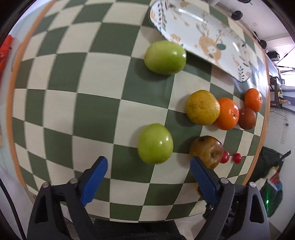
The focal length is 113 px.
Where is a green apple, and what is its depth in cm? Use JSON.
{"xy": [156, 143], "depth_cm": 15.2}
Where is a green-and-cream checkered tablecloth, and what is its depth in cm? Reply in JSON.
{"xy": [92, 111], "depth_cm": 16.8}
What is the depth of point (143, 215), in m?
0.23
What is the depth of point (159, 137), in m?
0.15
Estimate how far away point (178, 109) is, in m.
0.19
